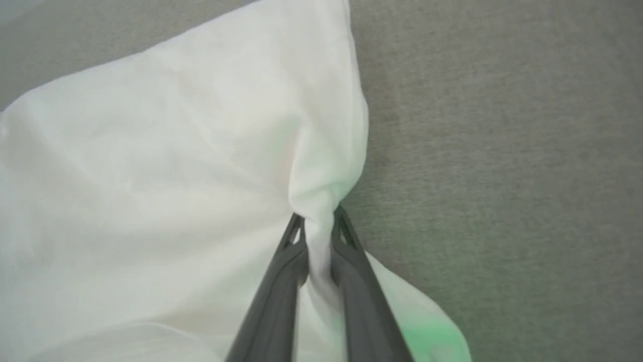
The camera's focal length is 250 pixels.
How much extra distance from the camera does the spot at <141, 153> have compared with the spot at <565, 60>? A rough figure will do.
6 centimetres
How far is the garment seen at <166, 176> from where the picture was taken? A rough figure will do.
17 centimetres
How far away does the spot at <522, 19> sit from the point where this was shot? A rough figure will do.
13 centimetres
Which is nearer to the camera, would you say: the spot at <110, 255> or the spot at <407, 37>?
the spot at <407, 37>
Depth to the spot at <43, 136>, please. A rough figure will do.
18 centimetres
Let me know the depth of the spot at <446, 44>. A rough figure will do.
14 centimetres
The spot at <565, 60> and the garment seen at <166, 176>: distance? A rough figure will do.
24 centimetres
